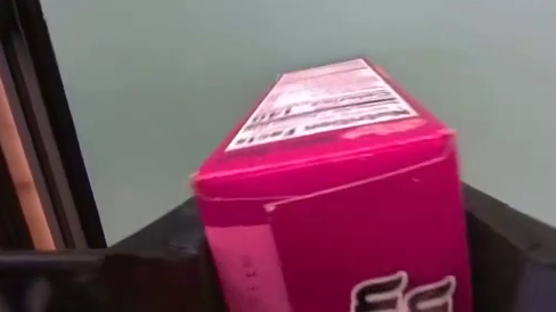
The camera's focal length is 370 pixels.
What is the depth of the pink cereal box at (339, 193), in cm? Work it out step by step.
Real size ≈ 4.2 cm
Opposite edges: (200, 210), (459, 179)
Size in the image = √((459 - 200)² + (210 - 179)²) = 261 px
Distance = focal length × real size / size in the image = 370 × 4.2 / 261 = 6.0 cm
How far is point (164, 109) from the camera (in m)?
0.187
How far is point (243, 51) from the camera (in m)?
0.173
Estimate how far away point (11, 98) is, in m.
0.178
